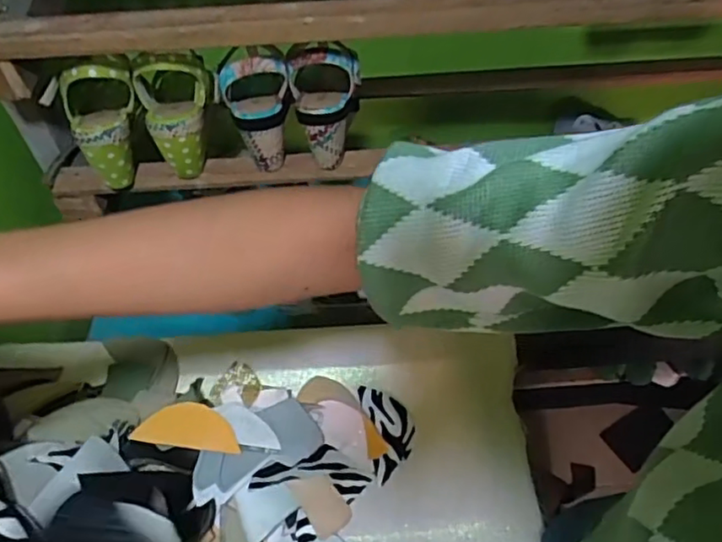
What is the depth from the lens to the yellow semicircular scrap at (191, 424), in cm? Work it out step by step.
Opposite edges: (131, 433), (240, 447)
Actual size across the view ≈ 11.0 cm
Apparent size = √((240 - 131)² + (447 - 433)²) = 110 px
Focal length ≈ 610 px
Depth = focal length · actual size / apparent size = 610 · 11.0 / 110 = 61.0 cm
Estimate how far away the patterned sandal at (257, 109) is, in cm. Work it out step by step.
Opposite edges: (256, 46), (261, 170)
Actual size across the view ≈ 14.4 cm
Apparent size = √((261 - 256)² + (170 - 46)²) = 124 px
Depth = focal length · actual size / apparent size = 610 · 14.4 / 124 = 70.8 cm
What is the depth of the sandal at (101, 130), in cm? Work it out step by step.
Opposite edges: (89, 59), (121, 190)
Actual size across the view ≈ 15.2 cm
Apparent size = √((121 - 89)² + (190 - 59)²) = 135 px
Depth = focal length · actual size / apparent size = 610 · 15.2 / 135 = 68.7 cm
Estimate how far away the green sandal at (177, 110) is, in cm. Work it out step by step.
Opposite edges: (173, 52), (180, 179)
Actual size across the view ≈ 14.6 cm
Apparent size = √((180 - 173)² + (179 - 52)²) = 127 px
Depth = focal length · actual size / apparent size = 610 · 14.6 / 127 = 70.1 cm
